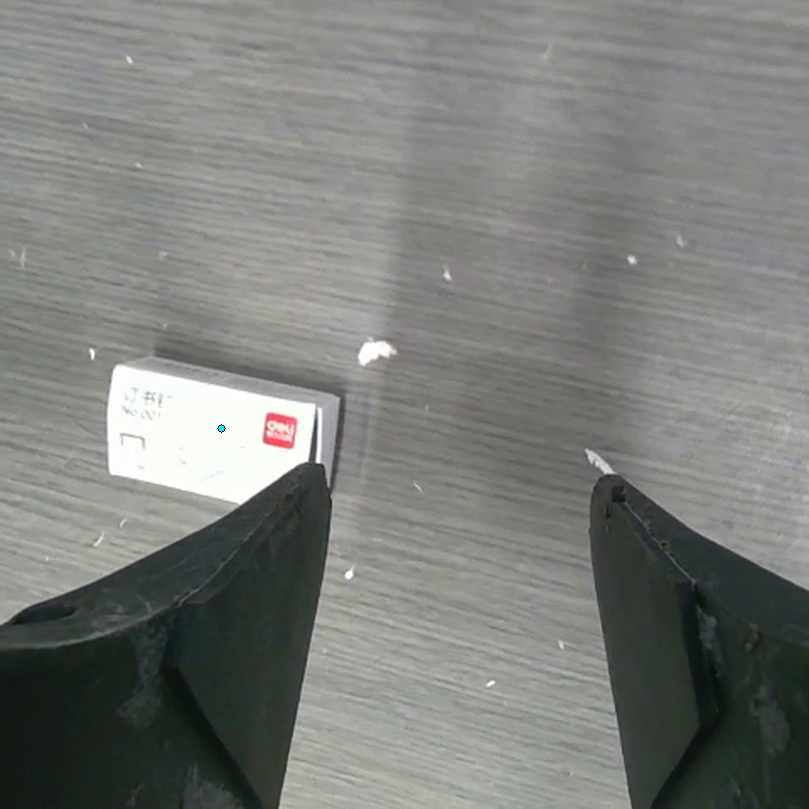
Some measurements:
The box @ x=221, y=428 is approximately 3.3 centimetres in width.
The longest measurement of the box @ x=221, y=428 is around 5.9 centimetres.
